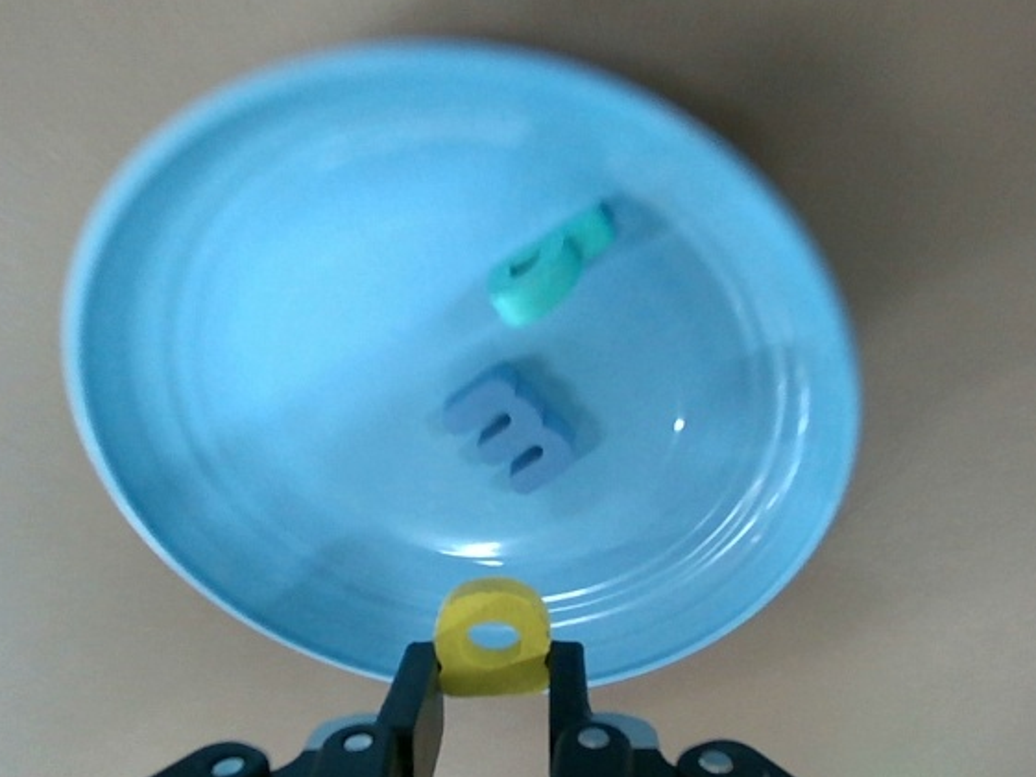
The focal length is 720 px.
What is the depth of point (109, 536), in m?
0.238
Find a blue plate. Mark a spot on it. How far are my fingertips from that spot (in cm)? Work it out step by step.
Where the fingertips would meet: at (492, 682), depth ≈ 16.4 cm
Blue plate: at (180, 202), depth ≈ 16.1 cm
Ahead = object depth − fingertip depth = 16.1 − 16.4 = -0.3 cm
Right of the fingertips ≈ -7.1 cm
Down from the fingertips ≈ -11.0 cm
Straight-line distance = √(ahead² + right² + down²) = √((-0.3)² + (-7.1)² + (-11.0)²) = 13.1 cm
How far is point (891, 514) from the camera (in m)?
0.219
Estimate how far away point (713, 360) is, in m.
0.182
